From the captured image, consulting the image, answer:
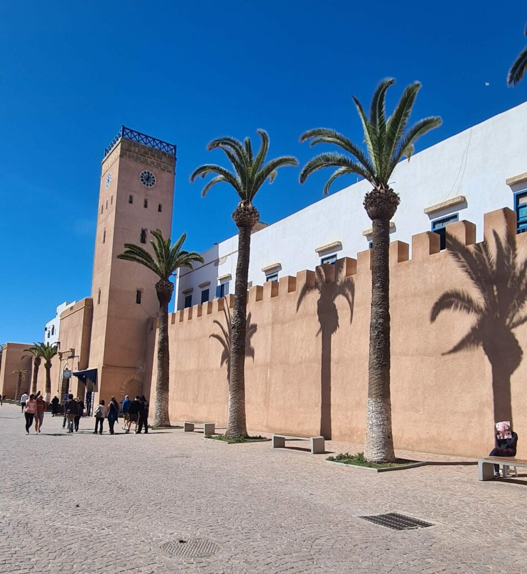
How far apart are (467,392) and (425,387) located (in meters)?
1.37

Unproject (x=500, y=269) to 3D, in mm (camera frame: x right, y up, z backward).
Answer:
(5962, 440, -13812)

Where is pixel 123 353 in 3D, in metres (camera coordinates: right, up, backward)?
(-9.09, -4.32, -35.72)

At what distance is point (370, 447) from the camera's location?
13047 mm

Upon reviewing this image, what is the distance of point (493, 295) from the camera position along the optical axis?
544 inches

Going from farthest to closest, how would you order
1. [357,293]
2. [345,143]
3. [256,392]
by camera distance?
[256,392]
[357,293]
[345,143]

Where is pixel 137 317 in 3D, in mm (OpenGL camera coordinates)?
(-8431, -2029, -36781)

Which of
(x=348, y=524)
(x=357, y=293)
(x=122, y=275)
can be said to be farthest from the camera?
(x=122, y=275)

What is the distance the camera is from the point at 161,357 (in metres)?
25.4

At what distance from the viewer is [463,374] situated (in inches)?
559

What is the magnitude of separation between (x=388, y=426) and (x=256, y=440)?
251 inches

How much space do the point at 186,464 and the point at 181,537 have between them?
6.37m

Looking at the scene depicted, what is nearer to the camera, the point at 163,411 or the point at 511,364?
the point at 511,364

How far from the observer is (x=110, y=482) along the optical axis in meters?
10.0

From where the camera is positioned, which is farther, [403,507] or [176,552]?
[403,507]

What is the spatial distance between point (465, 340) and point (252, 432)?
10791 mm

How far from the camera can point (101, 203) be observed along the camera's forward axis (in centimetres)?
3994

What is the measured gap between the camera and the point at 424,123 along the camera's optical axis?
14.4m

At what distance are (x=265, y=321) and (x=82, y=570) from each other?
18138 mm

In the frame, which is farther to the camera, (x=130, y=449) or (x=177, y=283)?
(x=177, y=283)

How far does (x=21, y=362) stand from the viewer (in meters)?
73.1

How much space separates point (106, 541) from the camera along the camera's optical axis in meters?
6.12

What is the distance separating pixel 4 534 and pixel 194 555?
7.59 ft
